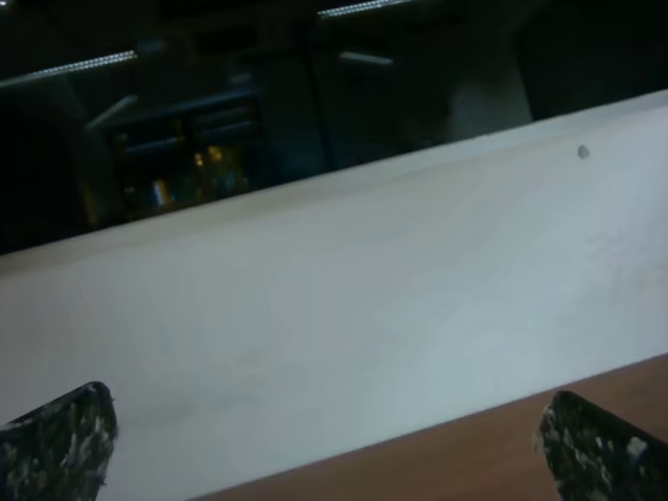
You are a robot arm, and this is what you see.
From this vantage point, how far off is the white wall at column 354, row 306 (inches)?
24.9
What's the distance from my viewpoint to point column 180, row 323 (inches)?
24.0
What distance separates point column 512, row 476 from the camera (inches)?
20.1
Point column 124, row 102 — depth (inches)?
23.5
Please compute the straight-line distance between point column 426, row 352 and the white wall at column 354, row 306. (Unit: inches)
5.0
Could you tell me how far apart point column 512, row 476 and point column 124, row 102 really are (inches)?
26.3
